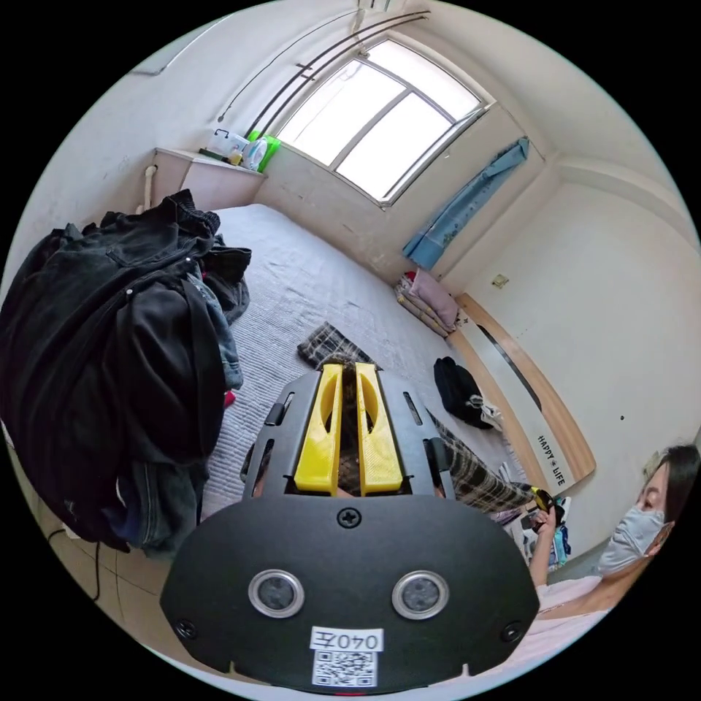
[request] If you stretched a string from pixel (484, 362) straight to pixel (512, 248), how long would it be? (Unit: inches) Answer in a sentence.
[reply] The distance from pixel (484, 362) to pixel (512, 248) is 59.8 in.
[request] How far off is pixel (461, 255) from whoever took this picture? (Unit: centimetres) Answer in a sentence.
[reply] The range from the camera to pixel (461, 255) is 195.1 cm.
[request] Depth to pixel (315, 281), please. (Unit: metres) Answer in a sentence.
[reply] Relative to the camera, pixel (315, 281) sits at a depth of 1.034 m.
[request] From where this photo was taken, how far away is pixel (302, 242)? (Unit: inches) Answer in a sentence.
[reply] Seen from the camera, pixel (302, 242) lies at a depth of 54.3 in.
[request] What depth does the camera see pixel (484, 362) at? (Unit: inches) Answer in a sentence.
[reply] The z-distance from the camera to pixel (484, 362) is 62.3 in.
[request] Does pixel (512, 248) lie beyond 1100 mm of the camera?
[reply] yes
